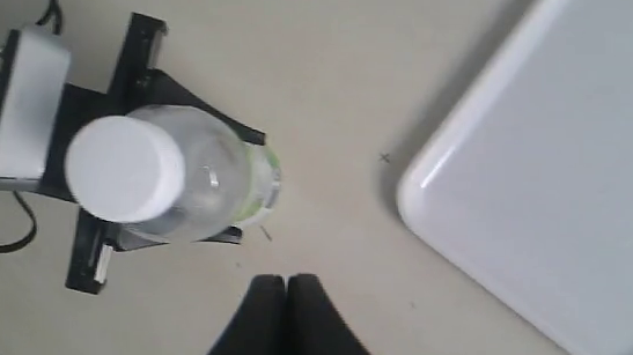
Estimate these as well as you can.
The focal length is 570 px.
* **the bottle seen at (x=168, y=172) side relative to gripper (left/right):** left
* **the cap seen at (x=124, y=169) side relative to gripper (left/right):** left
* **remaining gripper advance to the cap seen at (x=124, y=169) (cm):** 10
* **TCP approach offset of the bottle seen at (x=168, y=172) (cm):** 10
